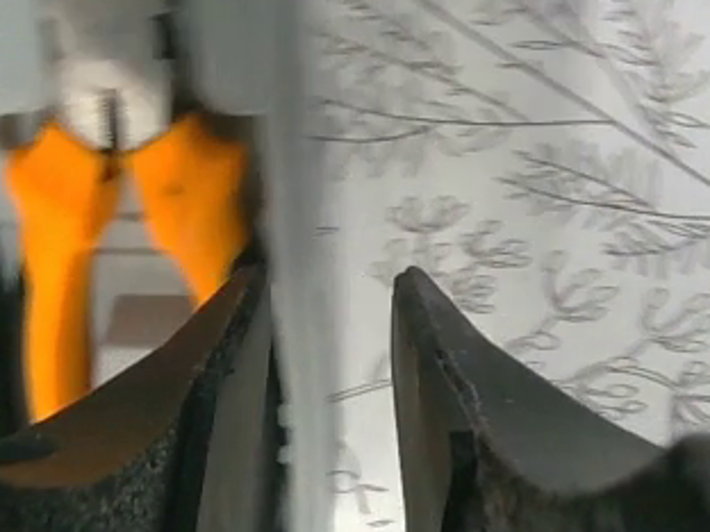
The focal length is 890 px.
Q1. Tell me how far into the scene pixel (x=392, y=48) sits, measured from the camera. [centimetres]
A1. Roughly 17.7 cm.

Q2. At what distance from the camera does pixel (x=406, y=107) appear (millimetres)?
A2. Around 182 mm.

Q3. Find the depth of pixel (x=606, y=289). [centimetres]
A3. Depth: 19.7 cm.

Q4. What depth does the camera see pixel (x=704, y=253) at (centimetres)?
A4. Roughly 19.2 cm.

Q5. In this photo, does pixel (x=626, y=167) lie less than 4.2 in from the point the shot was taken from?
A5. No

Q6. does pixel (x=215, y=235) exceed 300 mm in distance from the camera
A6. No

